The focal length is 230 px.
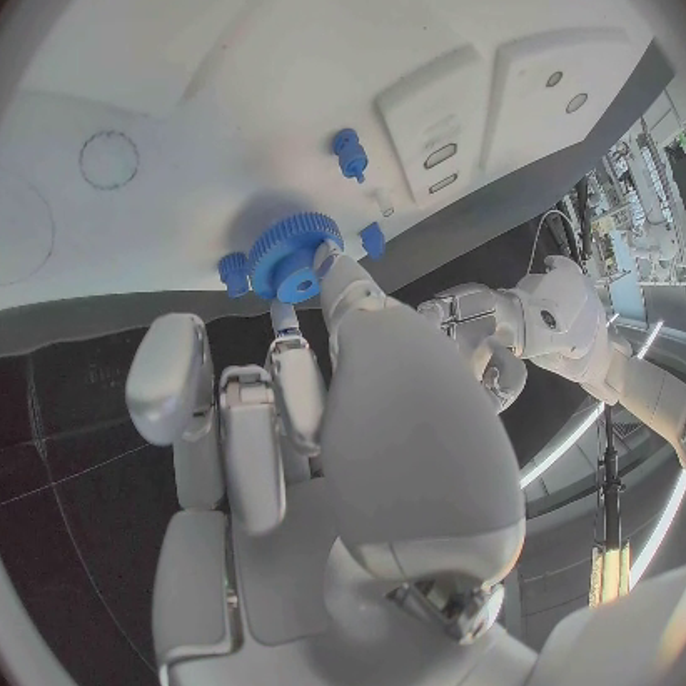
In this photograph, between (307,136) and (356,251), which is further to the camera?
(356,251)

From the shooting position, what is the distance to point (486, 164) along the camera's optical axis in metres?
0.139

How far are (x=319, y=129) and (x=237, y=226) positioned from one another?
2.62 inches

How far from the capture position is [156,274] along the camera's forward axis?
0.112 meters

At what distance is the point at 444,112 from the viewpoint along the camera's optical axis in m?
0.084

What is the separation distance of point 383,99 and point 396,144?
0.026 meters

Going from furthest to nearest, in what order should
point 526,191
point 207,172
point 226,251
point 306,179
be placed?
point 526,191 → point 226,251 → point 306,179 → point 207,172

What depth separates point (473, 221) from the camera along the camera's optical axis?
0.302 m

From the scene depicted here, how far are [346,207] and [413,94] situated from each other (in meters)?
0.088

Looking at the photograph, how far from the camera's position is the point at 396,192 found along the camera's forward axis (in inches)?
6.26

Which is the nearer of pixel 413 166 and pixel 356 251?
pixel 413 166

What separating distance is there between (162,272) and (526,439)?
1482 mm

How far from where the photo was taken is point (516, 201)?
0.265 meters

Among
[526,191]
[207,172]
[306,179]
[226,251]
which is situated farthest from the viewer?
[526,191]

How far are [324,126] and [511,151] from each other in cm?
16.1

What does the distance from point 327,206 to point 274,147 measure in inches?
2.55

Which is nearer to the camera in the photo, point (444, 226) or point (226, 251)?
point (226, 251)

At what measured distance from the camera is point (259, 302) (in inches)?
10.22

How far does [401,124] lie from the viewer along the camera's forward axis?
0.284 ft

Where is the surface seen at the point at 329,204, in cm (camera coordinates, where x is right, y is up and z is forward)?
(-0.9, 7.6, 14.3)

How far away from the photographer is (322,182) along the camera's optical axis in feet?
0.390

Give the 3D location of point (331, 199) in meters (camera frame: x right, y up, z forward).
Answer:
(-0.008, 0.077, 0.138)

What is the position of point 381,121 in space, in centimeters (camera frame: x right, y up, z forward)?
(1.8, 8.8, 8.9)
